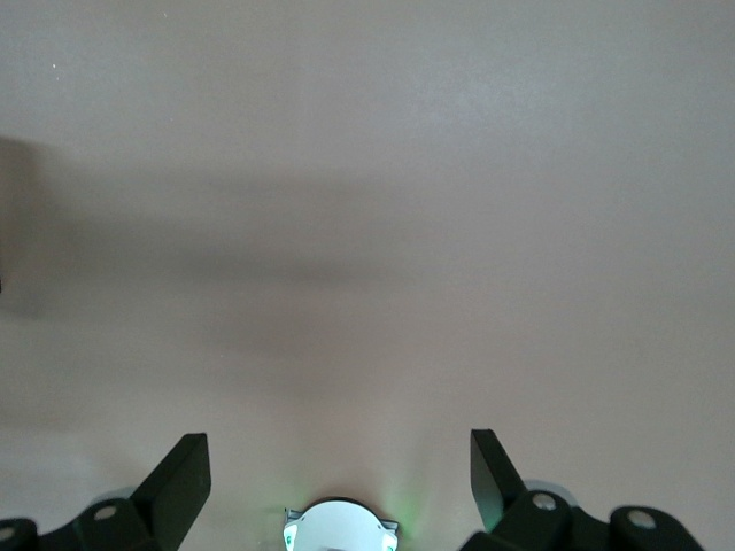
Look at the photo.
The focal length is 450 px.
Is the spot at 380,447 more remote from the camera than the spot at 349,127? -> Yes
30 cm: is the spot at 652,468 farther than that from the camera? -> Yes
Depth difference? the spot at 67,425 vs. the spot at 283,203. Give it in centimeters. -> Roughly 13.5 cm
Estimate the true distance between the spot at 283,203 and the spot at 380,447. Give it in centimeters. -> Roughly 39.6 cm
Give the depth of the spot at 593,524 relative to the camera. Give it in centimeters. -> Roughly 10.3 cm
